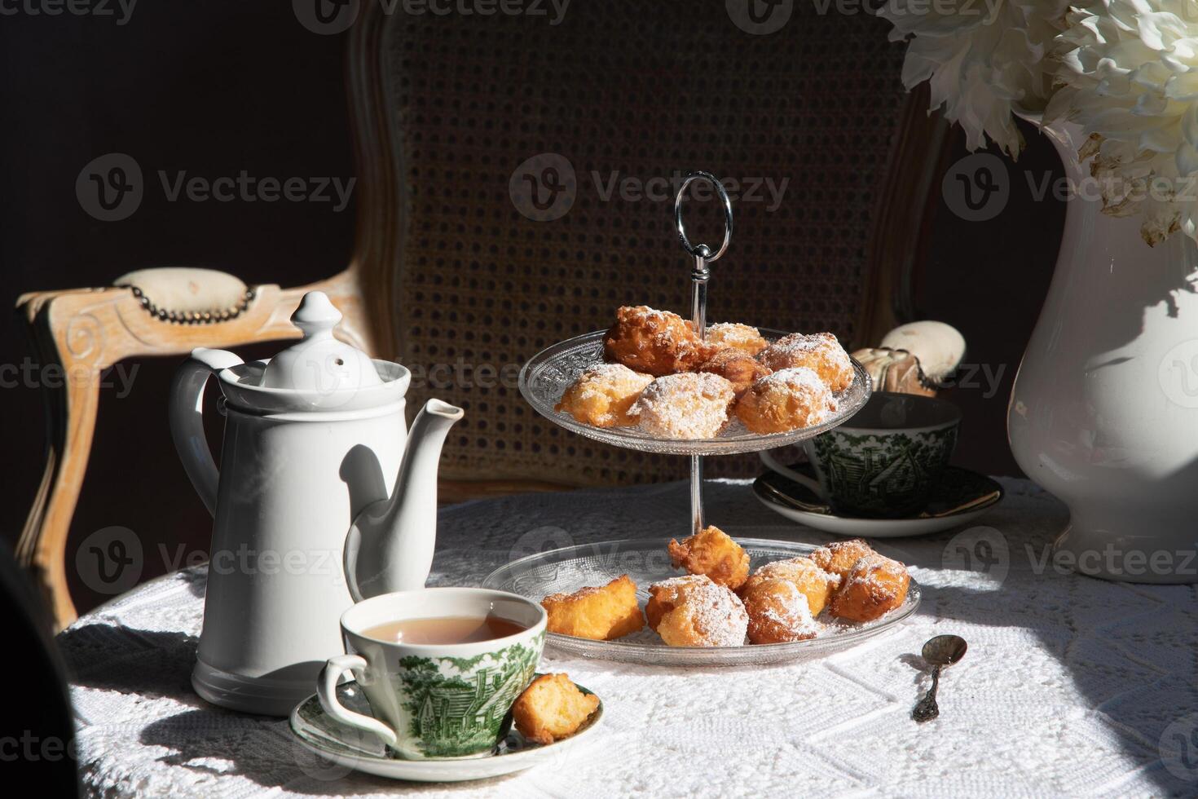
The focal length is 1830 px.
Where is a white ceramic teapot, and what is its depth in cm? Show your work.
Location: (303, 503)
Endpoints: (264, 712), (339, 313)
Size in the image = √((339 - 264)² + (712 - 313)²) = 406 px
Real size ≈ 18.4 cm
Depth = focal length × real size / size in the image = 1830 × 18.4 / 406 = 82.9 cm
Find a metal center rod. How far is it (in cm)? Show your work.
Location: (700, 301)
Endpoints: (696, 531), (700, 171)
Size in the image = √((700 - 696)² + (531 - 171)²) = 360 px
Real size ≈ 19.5 cm
Depth = focal length × real size / size in the image = 1830 × 19.5 / 360 = 99.1 cm
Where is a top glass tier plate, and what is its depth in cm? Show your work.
Location: (728, 442)
Endpoints: (520, 385), (851, 416)
Size in the image = √((851 - 520)² + (416 - 385)²) = 332 px
Real size ≈ 17.6 cm
Depth = focal length × real size / size in the image = 1830 × 17.6 / 332 = 97.0 cm
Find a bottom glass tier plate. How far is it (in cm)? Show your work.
Location: (659, 571)
Endpoints: (486, 577), (910, 613)
Size in the image = √((910 - 486)² + (613 - 577)²) = 426 px
Real size ≈ 22.7 cm
Depth = focal length × real size / size in the image = 1830 × 22.7 / 426 = 97.5 cm
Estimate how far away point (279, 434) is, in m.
0.823
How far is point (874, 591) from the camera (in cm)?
89.4
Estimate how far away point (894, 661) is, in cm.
88.1
